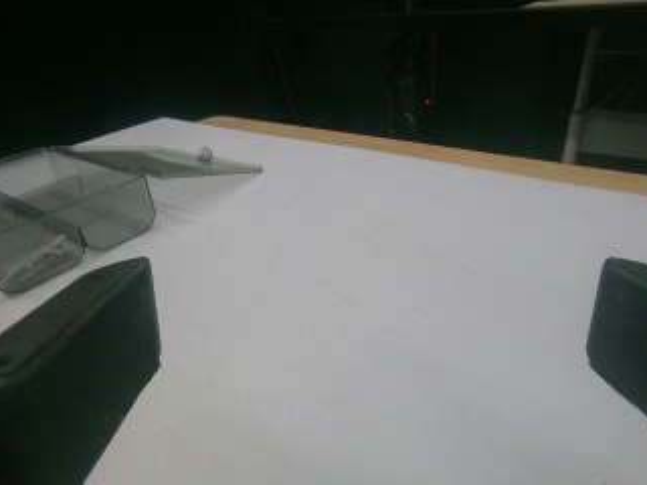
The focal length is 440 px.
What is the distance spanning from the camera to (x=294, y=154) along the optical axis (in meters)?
0.504

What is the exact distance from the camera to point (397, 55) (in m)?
1.943

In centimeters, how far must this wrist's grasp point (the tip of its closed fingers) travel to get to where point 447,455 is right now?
10.4

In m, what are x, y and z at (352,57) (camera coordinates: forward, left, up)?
(1.650, -0.110, 0.697)

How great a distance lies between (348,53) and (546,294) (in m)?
1.565

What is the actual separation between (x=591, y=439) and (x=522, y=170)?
313 millimetres

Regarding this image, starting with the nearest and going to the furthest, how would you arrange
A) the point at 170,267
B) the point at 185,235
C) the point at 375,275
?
the point at 375,275 → the point at 170,267 → the point at 185,235

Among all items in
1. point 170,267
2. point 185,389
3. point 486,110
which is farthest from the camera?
point 486,110

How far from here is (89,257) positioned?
329mm

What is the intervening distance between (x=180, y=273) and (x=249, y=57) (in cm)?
127.6

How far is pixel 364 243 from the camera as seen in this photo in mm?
318

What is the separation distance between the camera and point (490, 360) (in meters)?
0.211

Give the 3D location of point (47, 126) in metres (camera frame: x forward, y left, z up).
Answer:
(0.847, 0.537, 0.226)

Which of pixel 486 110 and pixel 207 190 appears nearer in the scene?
pixel 207 190

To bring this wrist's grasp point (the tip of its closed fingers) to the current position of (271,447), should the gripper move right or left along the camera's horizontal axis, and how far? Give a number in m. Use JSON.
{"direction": "left", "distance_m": 0.030}

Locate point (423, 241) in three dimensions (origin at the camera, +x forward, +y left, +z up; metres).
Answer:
(0.313, -0.071, 0.001)

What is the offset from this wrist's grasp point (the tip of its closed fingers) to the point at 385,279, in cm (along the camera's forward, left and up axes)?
(16.4, -3.0, -1.7)

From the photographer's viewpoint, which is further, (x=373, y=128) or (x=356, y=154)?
(x=373, y=128)

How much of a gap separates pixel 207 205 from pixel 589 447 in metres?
0.332

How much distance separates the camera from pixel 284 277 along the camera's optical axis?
28.7 centimetres

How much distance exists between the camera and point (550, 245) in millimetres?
295

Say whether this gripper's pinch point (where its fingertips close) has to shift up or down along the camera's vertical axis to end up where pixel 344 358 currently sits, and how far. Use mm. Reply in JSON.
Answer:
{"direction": "down", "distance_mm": 52}

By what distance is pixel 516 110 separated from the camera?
184.0cm

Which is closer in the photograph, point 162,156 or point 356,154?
point 356,154

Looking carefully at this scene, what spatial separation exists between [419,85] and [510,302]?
2015mm

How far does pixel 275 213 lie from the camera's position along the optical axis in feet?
1.222

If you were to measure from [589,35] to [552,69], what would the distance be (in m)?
0.288
